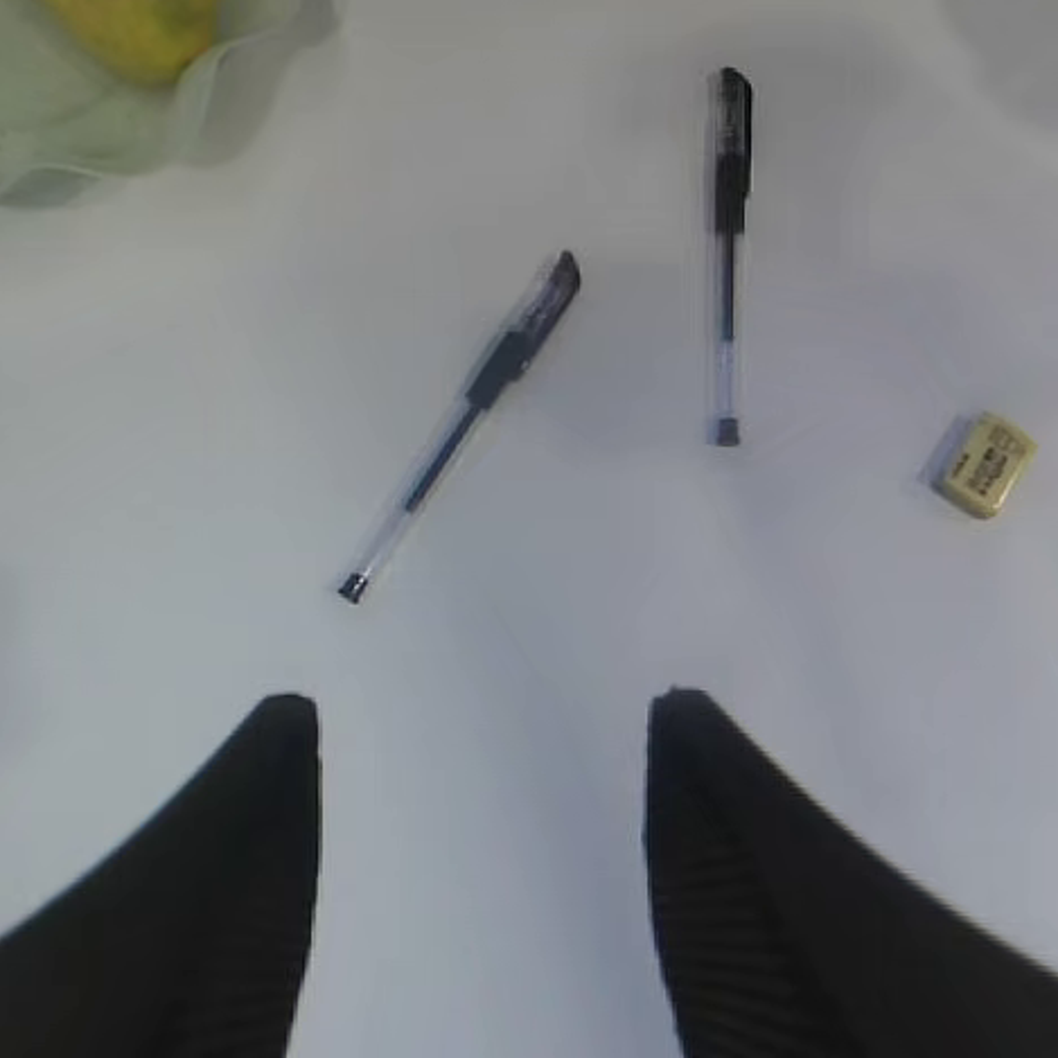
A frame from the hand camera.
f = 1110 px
A person facing the same way as the camera: which side of the banana at (131, 16) is the eraser at (982, 463) on for them, left or right? Answer: right
Suppose someone rolled the eraser at (982, 463) directly at the banana at (131, 16). Would it head toward the right or left of the photo? Answer: left
If y coordinates were measured upward from the bottom edge of the photo, which of the banana at (131, 16) or the eraser at (982, 463) would have the smaller y? Answer: the eraser
